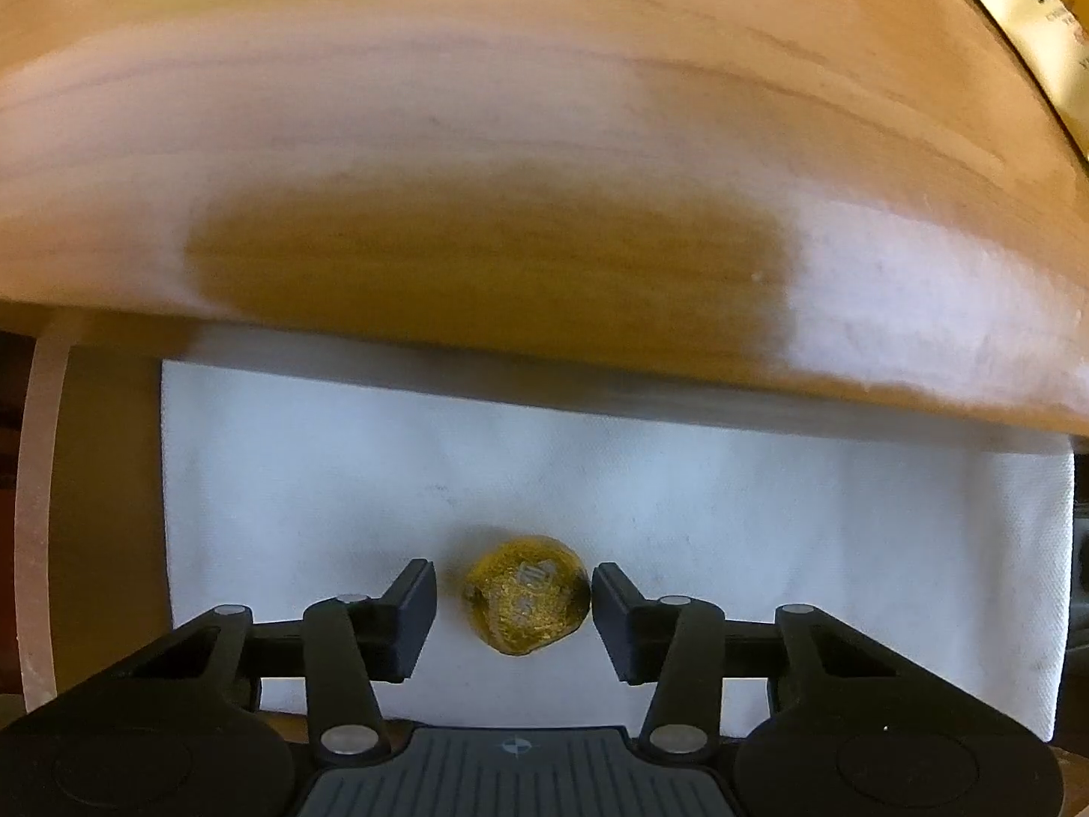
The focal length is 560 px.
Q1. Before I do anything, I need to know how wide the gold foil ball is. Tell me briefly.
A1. The gold foil ball: about 3.1 cm.

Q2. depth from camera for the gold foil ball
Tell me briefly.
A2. Estimated at 13.4 cm.

